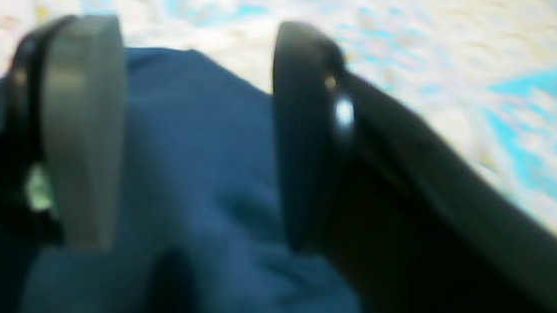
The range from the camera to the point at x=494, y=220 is 71 mm.
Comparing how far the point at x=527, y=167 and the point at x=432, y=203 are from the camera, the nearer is the point at x=432, y=203.
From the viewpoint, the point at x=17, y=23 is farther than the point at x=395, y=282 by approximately 252 mm.
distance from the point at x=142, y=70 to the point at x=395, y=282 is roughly 268 mm
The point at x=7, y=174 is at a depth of 82 mm.
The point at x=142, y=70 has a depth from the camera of 321 mm.
